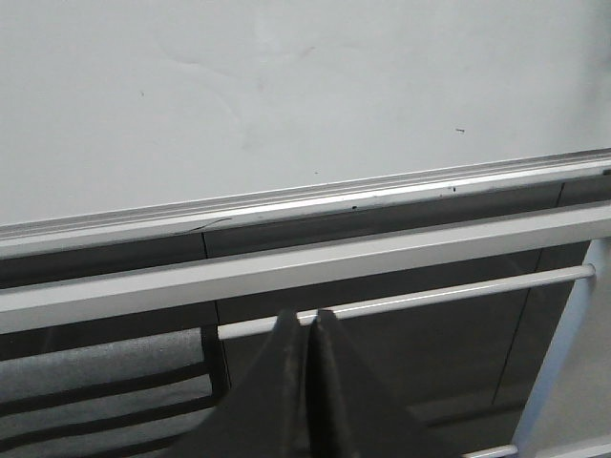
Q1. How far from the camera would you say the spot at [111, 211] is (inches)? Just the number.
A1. 10

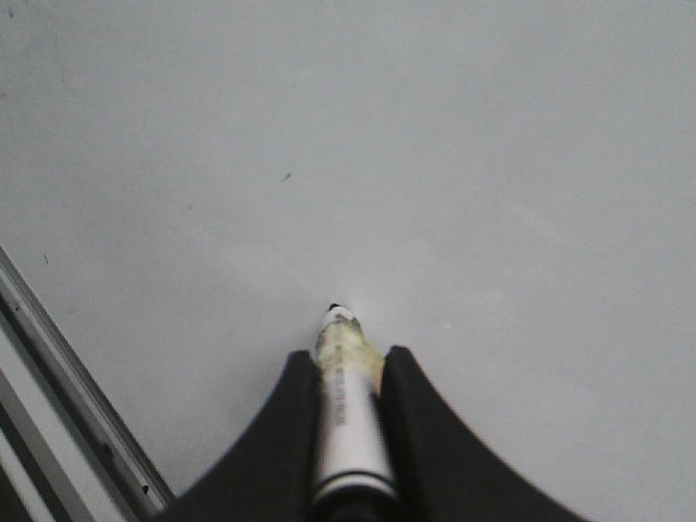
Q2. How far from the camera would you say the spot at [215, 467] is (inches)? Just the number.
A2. 3

